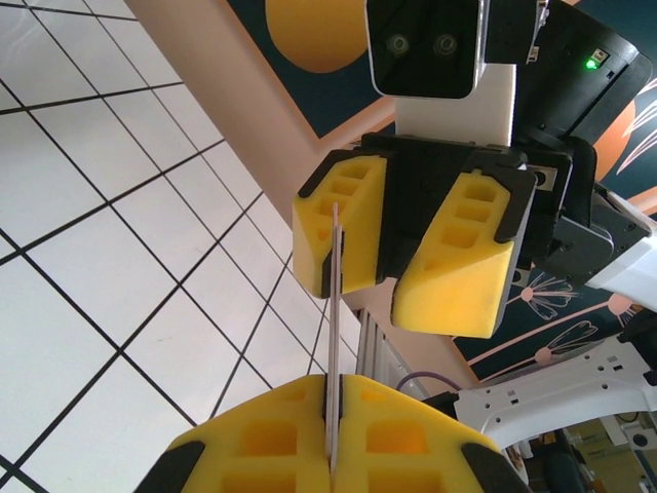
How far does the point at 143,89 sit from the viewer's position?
0.507 meters

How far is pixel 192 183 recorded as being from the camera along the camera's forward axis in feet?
1.659

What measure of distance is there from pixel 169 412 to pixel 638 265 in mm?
364

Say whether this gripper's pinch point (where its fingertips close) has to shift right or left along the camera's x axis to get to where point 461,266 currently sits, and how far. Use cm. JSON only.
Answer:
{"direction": "right", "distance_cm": 3.7}

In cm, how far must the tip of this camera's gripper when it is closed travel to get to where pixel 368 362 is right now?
62.6

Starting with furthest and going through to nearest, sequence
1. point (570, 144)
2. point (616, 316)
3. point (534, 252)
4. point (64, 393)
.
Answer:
point (616, 316), point (64, 393), point (570, 144), point (534, 252)

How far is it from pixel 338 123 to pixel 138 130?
0.319 m

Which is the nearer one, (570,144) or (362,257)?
(362,257)

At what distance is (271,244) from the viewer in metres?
0.602

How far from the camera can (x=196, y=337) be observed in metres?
0.389

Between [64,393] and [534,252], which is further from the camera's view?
[64,393]

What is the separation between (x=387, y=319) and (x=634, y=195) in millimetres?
466

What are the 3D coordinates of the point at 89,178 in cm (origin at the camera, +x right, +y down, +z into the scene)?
(-21.7, -6.5, 36.9)

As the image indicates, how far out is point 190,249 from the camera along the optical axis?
1.451 feet

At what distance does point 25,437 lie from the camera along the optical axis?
237 millimetres

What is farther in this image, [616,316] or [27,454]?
[616,316]

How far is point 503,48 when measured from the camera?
0.148 metres

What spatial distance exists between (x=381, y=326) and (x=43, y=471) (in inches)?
25.53

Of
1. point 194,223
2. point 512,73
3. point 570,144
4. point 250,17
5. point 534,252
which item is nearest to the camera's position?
point 512,73

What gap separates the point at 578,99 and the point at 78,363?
35.0cm

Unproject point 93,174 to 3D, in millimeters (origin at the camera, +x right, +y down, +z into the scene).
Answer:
(-217, -70, 376)

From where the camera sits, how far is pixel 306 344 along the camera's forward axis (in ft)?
1.819

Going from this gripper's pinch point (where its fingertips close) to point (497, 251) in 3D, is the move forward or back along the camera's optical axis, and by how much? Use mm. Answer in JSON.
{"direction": "forward", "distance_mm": 23}

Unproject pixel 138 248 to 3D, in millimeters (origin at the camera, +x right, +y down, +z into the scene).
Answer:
(-177, -1, 380)

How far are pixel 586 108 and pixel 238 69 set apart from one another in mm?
561

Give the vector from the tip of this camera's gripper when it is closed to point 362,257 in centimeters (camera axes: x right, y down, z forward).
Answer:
(1.3, -3.1, 6.4)

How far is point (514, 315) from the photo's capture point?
76.6cm
